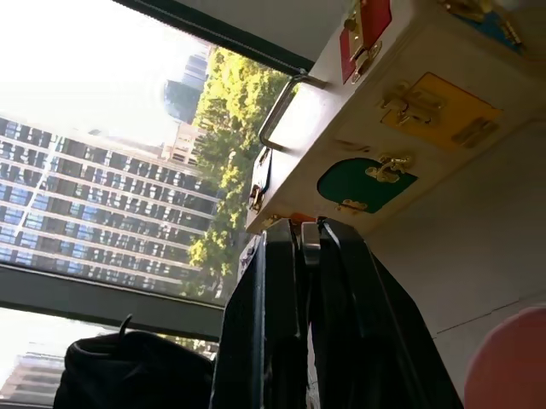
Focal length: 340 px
> If I'm looking through this camera, how far away is the spot at pixel <434, 153>?
A) 0.267 m
B) 0.163 m
C) 0.439 m
A)
> Next: the spot at pixel <334, 148> or the spot at pixel <348, 219>, which is closer to the camera?
A) the spot at pixel <334, 148>
B) the spot at pixel <348, 219>
A)
> When you look at this photo, can you tell me which of the two, the spot at pixel <264, 294> or the spot at pixel <522, 292>, is positioned farther away from the camera that took it?
A) the spot at pixel <522, 292>
B) the spot at pixel <264, 294>
A)
> What's the depth to the spot at pixel <102, 338>?
A) 0.312 m
B) 0.194 m
C) 0.502 m
D) 0.808 m
D)
> How far is the spot at pixel <334, 123> from where the picture was taken?
A) 0.254 m
B) 0.381 m
A)
> Distance of the spot at pixel <434, 153> relative to the spot at pixel <264, 294>?
A) 0.509 m
B) 0.248 m
B)
> Estimate, in the real 3D scene, the distance from the spot at pixel <102, 338> to the spot at pixel <334, 123>.
A) 0.806 m
B) 0.485 m
A)
